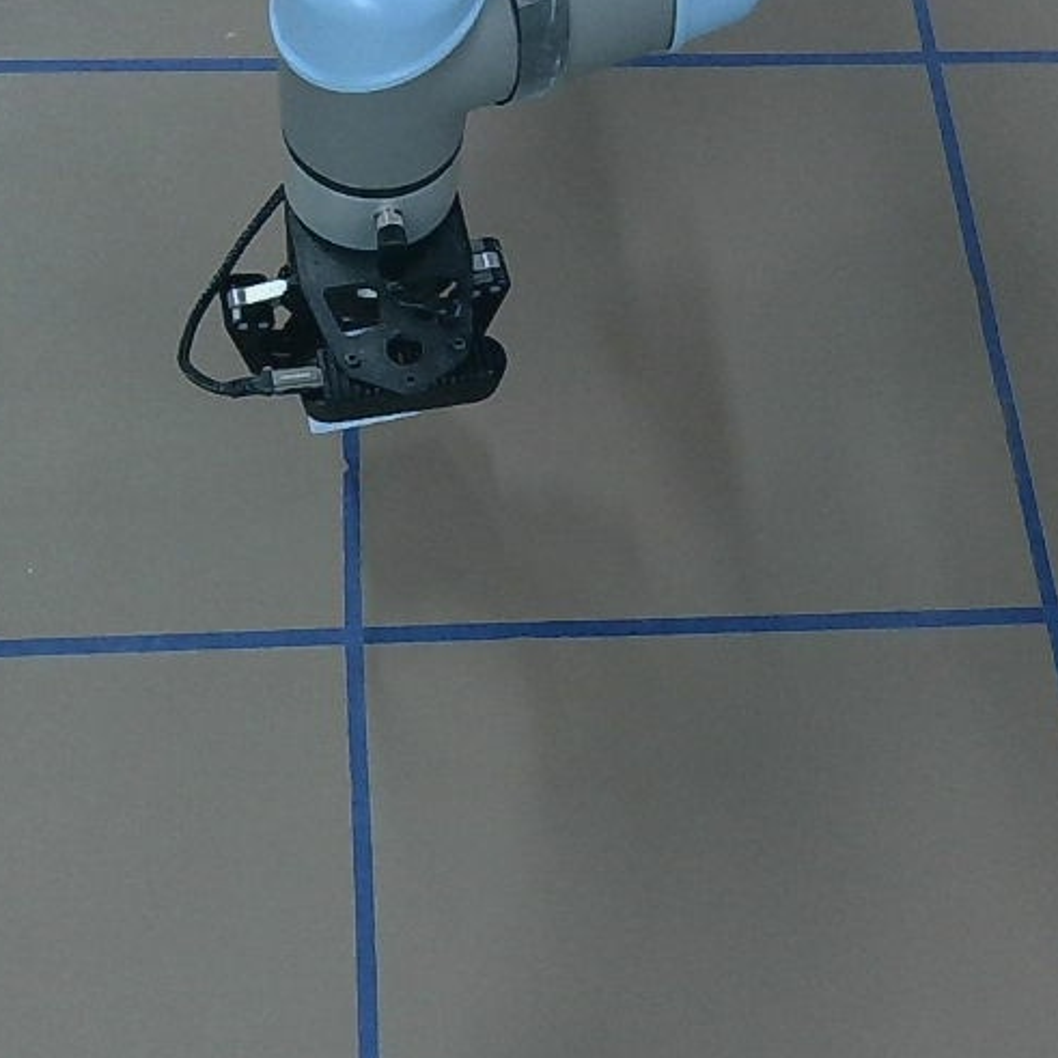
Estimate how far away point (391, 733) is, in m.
0.814
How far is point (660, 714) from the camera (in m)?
0.824
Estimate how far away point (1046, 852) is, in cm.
80.7
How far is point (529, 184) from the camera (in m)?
0.965
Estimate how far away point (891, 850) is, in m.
0.799
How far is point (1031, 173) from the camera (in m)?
0.988
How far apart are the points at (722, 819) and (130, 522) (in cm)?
37.2
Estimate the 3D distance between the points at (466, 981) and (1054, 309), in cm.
55.3
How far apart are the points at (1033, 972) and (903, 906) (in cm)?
7.2
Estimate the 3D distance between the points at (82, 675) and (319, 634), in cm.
13.1
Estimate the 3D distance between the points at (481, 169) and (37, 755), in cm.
45.5
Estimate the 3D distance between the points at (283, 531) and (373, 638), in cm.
8.3
